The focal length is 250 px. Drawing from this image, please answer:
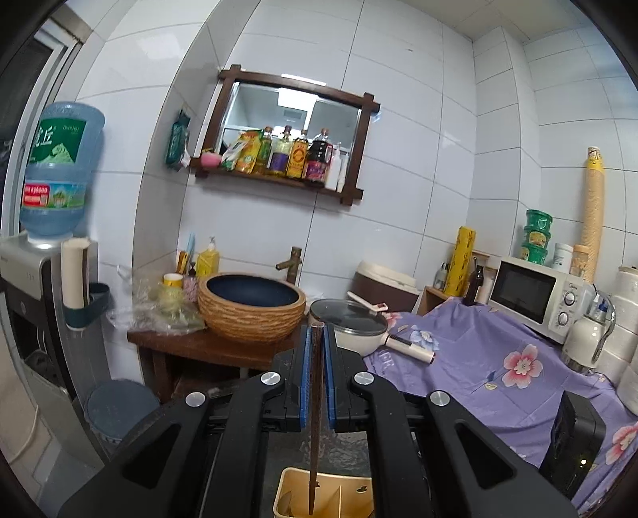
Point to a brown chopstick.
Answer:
(314, 418)

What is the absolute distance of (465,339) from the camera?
0.84m

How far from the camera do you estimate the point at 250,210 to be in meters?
1.02

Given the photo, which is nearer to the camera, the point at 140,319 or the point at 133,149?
the point at 133,149

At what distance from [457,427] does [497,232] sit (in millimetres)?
1313

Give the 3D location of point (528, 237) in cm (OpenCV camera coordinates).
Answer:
(92.7, -13.4, 77.9)

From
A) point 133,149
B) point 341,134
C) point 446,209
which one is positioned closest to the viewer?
point 133,149

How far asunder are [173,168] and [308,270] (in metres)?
0.73

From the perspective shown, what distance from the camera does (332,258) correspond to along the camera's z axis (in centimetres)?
114.4

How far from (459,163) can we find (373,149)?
0.56m

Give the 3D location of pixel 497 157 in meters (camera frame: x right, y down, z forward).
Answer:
(0.995, -0.616, 0.984)

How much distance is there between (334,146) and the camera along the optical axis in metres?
0.94

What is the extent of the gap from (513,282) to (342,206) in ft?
2.80

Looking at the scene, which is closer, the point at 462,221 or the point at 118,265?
the point at 118,265

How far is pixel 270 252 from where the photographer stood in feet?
3.55

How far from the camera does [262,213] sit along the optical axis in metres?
1.04

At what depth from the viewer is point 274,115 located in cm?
94.9

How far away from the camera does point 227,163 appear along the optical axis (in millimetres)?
870

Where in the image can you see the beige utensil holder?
(290, 481)
